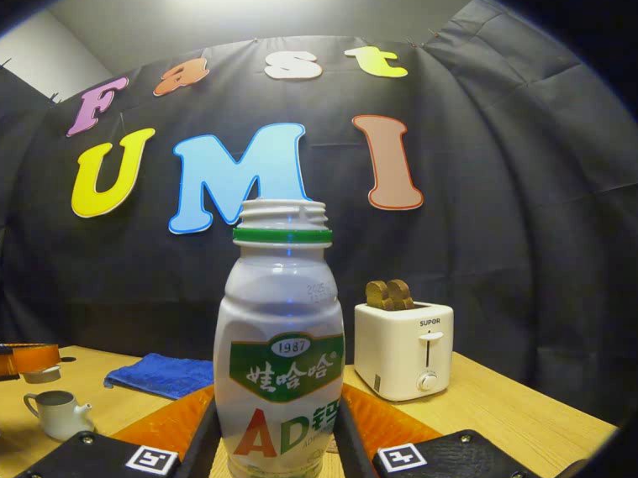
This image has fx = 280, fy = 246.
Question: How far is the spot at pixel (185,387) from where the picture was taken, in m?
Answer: 0.353 m.

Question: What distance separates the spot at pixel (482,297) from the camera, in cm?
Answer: 58.8 cm.

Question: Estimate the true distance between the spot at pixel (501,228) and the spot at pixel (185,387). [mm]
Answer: 841 mm.

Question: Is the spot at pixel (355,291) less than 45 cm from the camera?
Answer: No.

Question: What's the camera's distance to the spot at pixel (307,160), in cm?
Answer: 64.6 cm.

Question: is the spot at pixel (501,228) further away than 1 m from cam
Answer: No.

